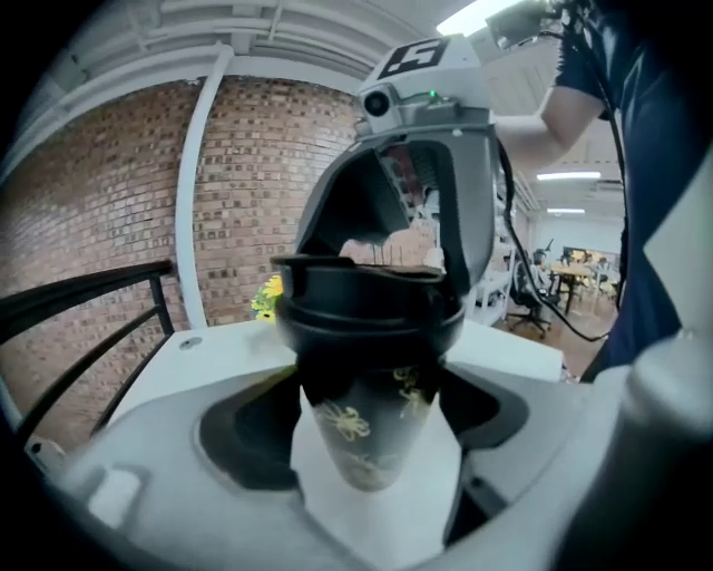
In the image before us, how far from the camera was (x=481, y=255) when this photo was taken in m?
0.061

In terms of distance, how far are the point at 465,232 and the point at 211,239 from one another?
120.6cm

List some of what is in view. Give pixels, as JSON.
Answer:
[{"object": "black travel cup", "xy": [362, 429]}]

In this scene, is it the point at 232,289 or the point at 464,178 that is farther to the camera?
the point at 232,289

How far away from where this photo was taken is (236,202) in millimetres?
821

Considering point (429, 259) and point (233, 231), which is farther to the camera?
point (429, 259)

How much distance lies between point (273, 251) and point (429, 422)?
1.109 m

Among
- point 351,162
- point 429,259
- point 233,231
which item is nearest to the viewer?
point 351,162

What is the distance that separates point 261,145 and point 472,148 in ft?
4.246

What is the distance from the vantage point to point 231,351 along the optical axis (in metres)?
0.294

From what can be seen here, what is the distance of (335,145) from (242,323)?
1.305m

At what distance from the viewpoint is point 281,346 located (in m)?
0.333

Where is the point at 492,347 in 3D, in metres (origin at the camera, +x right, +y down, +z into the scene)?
(0.277, 0.137, 0.289)

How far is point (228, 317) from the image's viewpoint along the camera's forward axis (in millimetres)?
903

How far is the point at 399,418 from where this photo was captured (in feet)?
0.223

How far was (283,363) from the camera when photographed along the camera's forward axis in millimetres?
281

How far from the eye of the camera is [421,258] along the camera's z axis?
1.649 m

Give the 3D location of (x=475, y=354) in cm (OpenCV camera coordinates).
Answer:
(22.2, 14.0, 27.9)
